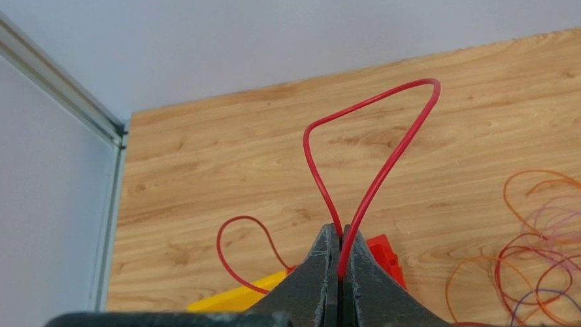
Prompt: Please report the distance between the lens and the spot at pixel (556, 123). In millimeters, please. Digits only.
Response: 557

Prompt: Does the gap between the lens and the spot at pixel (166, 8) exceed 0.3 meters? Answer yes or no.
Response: Yes.

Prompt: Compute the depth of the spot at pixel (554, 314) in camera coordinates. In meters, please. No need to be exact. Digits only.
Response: 0.45

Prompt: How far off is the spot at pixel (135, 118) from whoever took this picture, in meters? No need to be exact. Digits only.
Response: 0.76

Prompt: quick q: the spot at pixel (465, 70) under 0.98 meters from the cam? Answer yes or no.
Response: Yes.

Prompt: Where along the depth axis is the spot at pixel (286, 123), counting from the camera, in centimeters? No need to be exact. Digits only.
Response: 68

